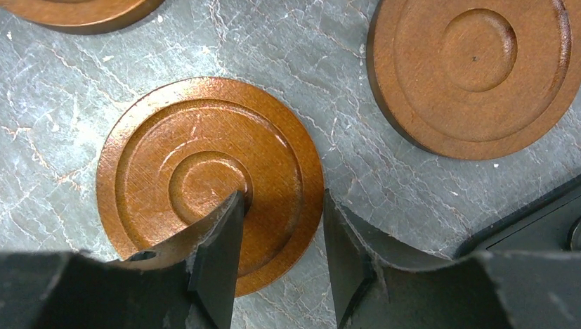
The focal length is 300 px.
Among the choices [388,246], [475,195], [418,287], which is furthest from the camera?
[475,195]

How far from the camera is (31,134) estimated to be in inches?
5.81

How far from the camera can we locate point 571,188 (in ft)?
0.527

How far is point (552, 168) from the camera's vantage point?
0.554ft

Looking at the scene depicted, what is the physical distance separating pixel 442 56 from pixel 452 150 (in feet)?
0.155

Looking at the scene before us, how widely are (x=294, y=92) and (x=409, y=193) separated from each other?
8.2cm

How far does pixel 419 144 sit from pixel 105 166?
0.155m

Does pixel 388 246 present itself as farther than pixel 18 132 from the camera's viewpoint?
No

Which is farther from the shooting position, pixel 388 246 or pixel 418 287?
pixel 388 246

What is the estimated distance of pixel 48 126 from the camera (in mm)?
148

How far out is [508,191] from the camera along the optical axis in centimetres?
16.9

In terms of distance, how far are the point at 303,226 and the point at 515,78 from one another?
131 mm

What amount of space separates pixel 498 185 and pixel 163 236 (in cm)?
18.1

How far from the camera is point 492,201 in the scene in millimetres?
168

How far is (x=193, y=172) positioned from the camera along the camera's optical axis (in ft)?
0.491

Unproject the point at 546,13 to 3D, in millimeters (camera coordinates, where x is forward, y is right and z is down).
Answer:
(152, 128, -75)

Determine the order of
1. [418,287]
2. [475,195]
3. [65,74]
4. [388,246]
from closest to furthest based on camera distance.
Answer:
1. [418,287]
2. [388,246]
3. [65,74]
4. [475,195]

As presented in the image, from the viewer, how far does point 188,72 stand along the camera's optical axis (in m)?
0.150

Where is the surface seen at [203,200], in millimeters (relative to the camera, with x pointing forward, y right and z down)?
(152, -44, 18)

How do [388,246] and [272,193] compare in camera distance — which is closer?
[388,246]

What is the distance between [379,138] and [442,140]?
0.101 ft

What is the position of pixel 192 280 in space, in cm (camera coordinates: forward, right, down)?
(6.4, -2.1, 2.5)

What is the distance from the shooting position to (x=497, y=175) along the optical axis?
0.167 meters
